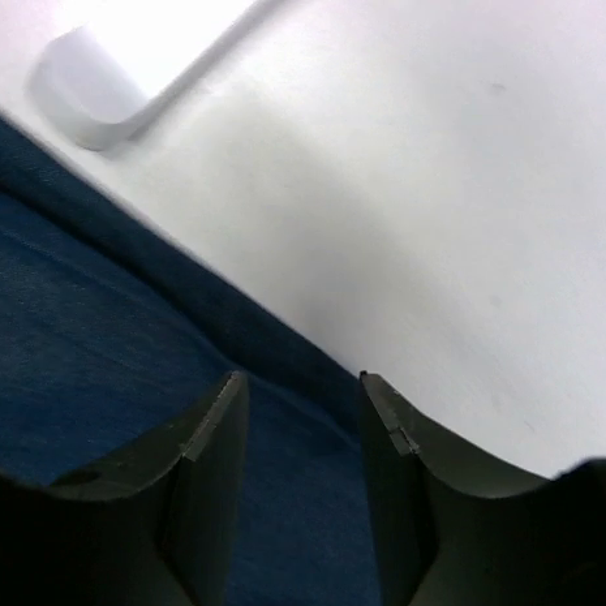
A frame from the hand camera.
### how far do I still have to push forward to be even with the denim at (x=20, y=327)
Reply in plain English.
26 millimetres forward.

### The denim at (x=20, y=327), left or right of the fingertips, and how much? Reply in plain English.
95 millimetres left, roughly.

